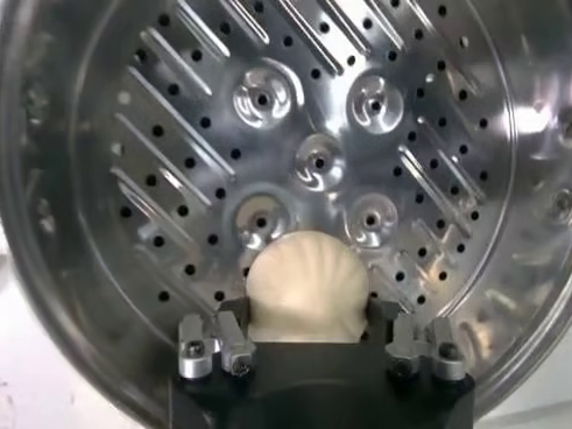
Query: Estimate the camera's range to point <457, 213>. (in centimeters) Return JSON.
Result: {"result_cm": 25.4}
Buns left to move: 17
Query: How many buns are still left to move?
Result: 17 buns
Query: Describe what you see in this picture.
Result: A black gripper with metal joints reaches into a round, shiny metal steamer or pan with holes and raised ridges in its base. A pale, rounded item that looks like a steamed bun is between the gripper's fingers. A white surface shows around the outside of the pan.
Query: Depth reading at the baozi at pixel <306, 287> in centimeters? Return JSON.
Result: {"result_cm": 21.0}
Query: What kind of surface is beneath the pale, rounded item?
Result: A shiny metal base with holes
